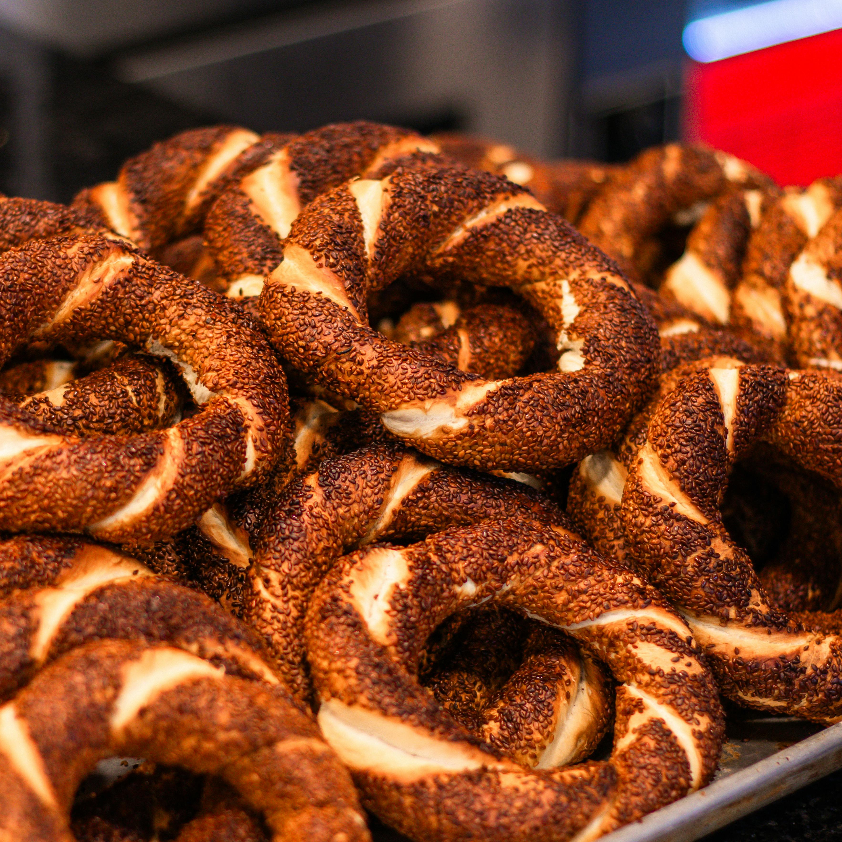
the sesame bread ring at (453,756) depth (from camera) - 57.0cm.
